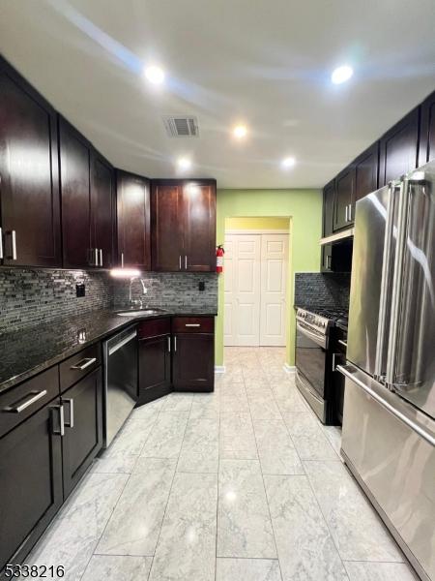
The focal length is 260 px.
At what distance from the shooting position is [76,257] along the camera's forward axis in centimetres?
210

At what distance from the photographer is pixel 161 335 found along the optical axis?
9.32ft

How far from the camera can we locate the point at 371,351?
152cm

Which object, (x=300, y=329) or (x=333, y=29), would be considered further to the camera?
(x=300, y=329)

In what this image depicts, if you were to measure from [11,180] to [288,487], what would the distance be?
96.1 inches

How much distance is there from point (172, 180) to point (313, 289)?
7.50ft

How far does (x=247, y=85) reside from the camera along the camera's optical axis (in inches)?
58.8

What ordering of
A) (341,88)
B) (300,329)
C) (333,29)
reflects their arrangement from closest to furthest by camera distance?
(333,29), (341,88), (300,329)

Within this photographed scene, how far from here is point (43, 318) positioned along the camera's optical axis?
83.7 inches

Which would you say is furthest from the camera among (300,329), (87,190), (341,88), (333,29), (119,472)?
(300,329)

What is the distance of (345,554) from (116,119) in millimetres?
2913

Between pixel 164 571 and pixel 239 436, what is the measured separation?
111 centimetres

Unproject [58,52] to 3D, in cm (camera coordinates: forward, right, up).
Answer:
(128, -78, 117)

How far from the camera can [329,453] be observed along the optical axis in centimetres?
201

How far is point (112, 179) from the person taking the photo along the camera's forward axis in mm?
2811

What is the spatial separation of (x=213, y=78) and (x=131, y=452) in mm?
2547

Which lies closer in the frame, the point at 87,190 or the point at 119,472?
the point at 119,472

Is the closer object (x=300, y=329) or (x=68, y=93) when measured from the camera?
(x=68, y=93)

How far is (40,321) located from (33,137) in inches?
51.9

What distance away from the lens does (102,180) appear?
257 cm

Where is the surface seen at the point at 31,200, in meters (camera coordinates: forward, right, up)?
(1.56, -1.11, 0.54)

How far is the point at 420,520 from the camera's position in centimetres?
116

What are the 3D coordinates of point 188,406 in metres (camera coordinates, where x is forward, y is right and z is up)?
(2.72, -0.31, -1.20)
